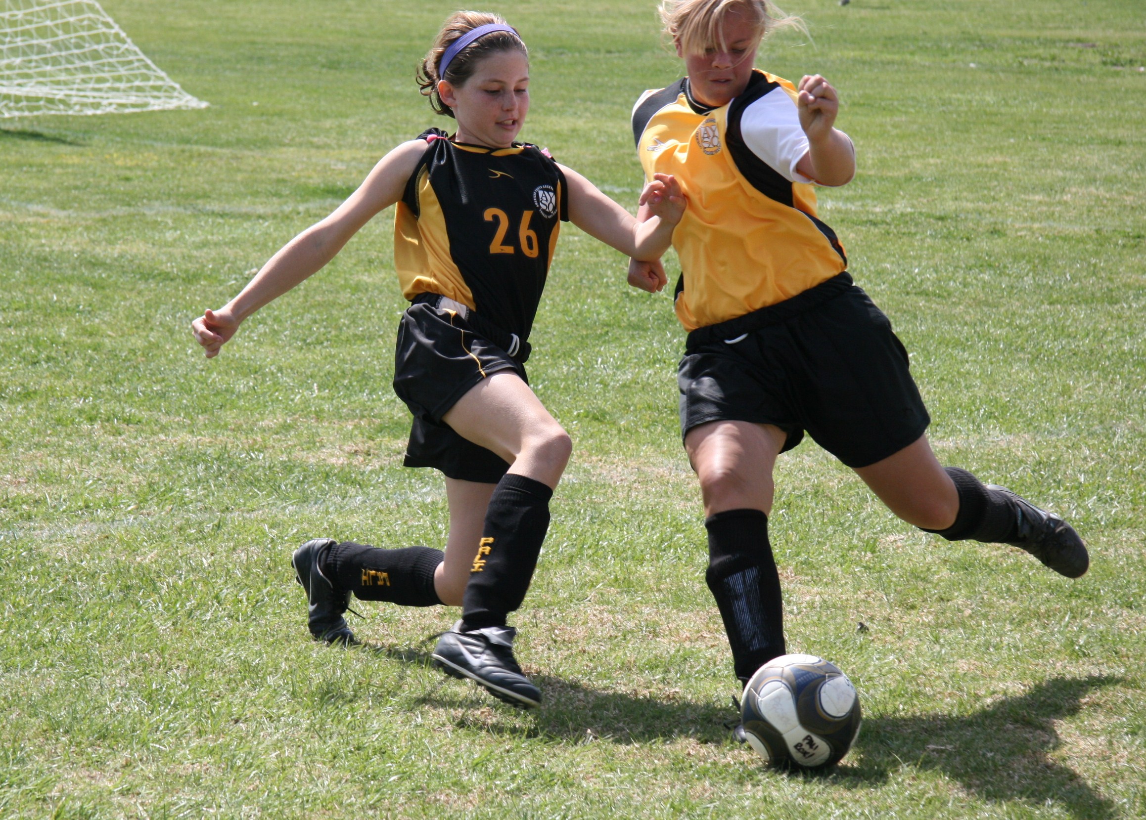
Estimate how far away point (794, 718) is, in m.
5.70
